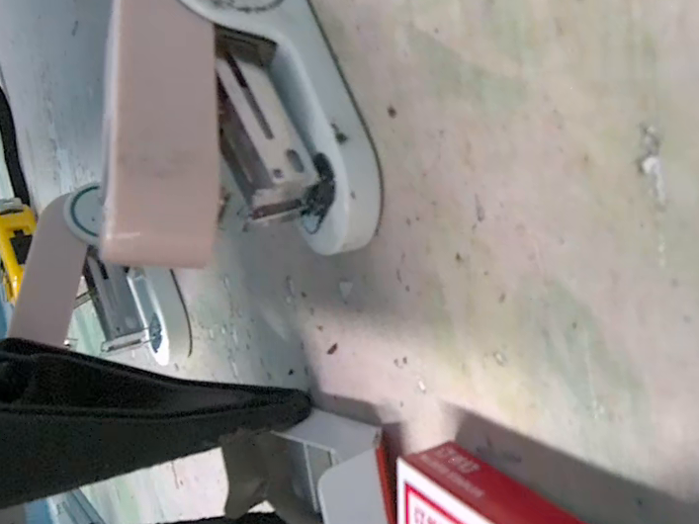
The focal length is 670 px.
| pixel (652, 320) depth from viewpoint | 8.3 cm |
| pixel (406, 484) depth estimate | 12.3 cm |
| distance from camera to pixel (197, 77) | 13.3 cm |
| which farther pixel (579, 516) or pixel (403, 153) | Pixel (403, 153) |
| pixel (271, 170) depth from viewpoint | 13.4 cm |
